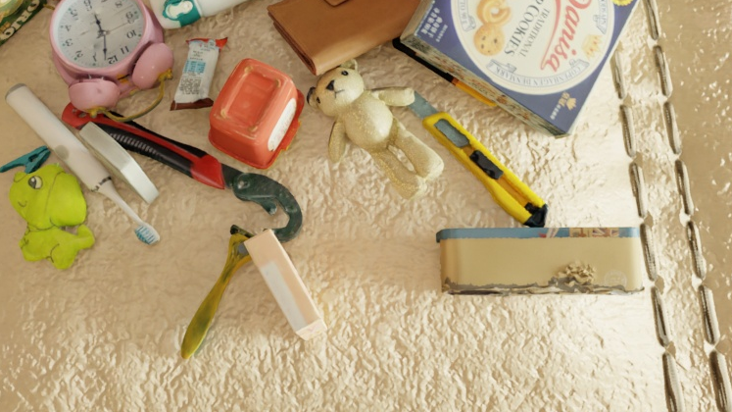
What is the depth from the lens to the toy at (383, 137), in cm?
86.3
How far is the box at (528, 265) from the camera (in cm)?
80.2
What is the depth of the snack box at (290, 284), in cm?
78.0
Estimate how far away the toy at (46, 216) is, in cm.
88.6
